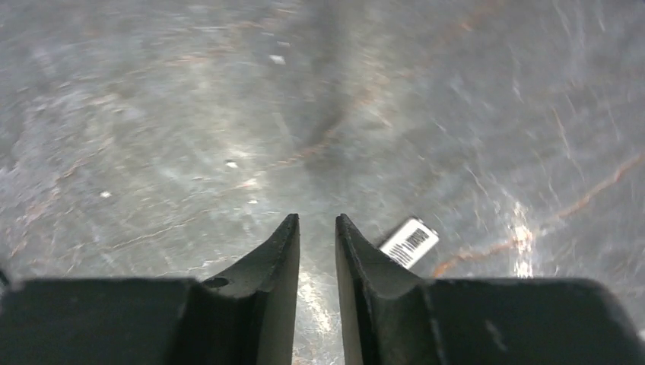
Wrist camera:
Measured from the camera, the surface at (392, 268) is 0.086 meters away.
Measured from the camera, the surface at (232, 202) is 0.179 meters away.
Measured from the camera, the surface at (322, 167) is 0.170 meters away.
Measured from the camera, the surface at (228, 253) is 0.197 meters away.
